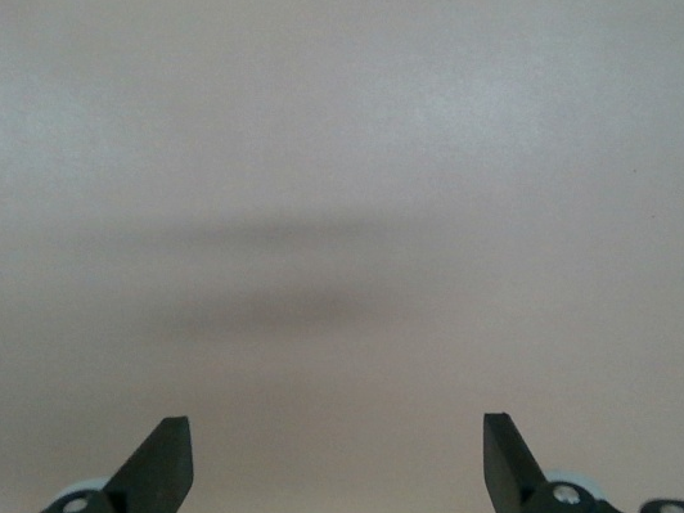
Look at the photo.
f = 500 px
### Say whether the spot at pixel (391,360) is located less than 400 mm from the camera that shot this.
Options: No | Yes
No

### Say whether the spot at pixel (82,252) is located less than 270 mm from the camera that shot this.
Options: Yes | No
No

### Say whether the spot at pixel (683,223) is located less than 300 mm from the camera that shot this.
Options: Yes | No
No

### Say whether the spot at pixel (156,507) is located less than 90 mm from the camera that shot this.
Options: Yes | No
No

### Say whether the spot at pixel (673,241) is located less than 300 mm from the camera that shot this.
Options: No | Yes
No

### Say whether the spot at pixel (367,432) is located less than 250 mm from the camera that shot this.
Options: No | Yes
No

